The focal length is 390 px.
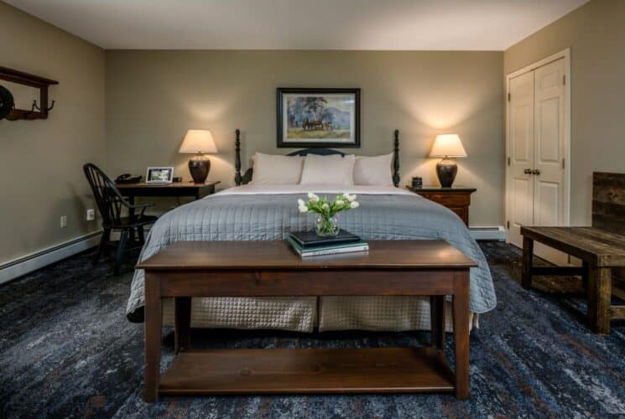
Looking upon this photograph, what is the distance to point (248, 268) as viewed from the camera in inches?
59.0

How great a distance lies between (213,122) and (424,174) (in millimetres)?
2597

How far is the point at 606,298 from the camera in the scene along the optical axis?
214cm

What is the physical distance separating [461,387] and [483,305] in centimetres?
53

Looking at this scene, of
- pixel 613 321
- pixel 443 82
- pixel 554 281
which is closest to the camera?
pixel 613 321

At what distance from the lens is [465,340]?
5.01 feet

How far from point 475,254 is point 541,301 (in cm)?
99

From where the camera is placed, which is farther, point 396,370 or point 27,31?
point 27,31

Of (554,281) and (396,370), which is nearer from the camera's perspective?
(396,370)

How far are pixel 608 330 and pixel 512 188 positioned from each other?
2574 mm

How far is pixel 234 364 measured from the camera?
1752 mm

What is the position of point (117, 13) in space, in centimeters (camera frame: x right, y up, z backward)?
(-172, 173, -343)

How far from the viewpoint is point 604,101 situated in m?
3.00

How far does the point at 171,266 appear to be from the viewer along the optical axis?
4.86 feet

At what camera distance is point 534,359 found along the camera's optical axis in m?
1.89

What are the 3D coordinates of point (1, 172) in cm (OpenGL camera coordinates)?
(-255, 31, -319)

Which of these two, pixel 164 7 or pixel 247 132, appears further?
pixel 247 132

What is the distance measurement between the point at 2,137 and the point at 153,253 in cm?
215

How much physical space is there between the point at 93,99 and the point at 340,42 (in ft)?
9.32

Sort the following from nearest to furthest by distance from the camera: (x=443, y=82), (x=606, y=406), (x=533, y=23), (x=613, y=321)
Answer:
(x=606, y=406) < (x=613, y=321) < (x=533, y=23) < (x=443, y=82)

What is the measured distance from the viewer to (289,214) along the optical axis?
7.22ft

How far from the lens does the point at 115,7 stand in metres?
3.27

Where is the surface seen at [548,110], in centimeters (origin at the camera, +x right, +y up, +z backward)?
(223, 94, -369)
